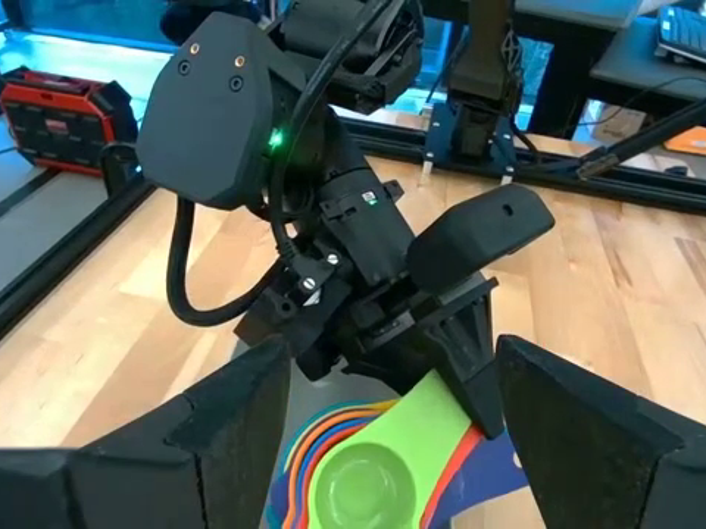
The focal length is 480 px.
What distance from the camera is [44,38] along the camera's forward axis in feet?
11.028

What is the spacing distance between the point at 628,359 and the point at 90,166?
2.184 m

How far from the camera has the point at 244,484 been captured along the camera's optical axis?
7.4cm

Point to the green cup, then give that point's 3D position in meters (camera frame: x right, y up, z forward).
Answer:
[365, 478], at (0.006, -0.104, 0.229)

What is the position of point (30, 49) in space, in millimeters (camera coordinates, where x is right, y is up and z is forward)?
(-2185, 1458, 3170)

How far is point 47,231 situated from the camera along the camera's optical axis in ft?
5.863

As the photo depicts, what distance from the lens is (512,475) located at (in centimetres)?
25.6

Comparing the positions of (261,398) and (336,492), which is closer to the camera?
(261,398)

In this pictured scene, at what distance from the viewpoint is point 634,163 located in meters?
0.695

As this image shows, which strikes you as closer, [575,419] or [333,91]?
[575,419]

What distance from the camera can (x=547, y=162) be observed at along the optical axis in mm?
663

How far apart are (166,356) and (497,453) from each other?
0.849 ft

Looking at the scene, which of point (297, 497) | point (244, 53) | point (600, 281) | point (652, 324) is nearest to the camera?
point (244, 53)

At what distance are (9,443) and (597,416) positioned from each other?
1.200 ft

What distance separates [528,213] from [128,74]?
11.064ft

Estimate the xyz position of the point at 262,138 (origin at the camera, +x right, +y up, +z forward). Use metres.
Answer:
(-0.039, 0.054, 0.203)

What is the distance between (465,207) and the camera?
0.202m

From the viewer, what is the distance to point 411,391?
24.5 cm
